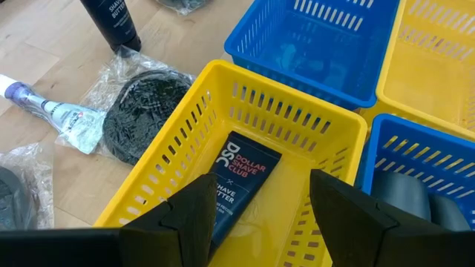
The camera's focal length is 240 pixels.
<question>Imagine someone sliding the bottle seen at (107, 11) over to the dark navy tube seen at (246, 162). Right or left, in the image?
[A] left
[B] right</question>
<answer>[B] right</answer>
<question>Should the gripper move down or up in the image to stay away from the bottle?
[A] up
[B] down</question>
<answer>[B] down</answer>
<question>Which direction in the image, down or up, should the bottle be moved toward the dark navy tube?
[A] up
[B] down</question>
<answer>[B] down</answer>
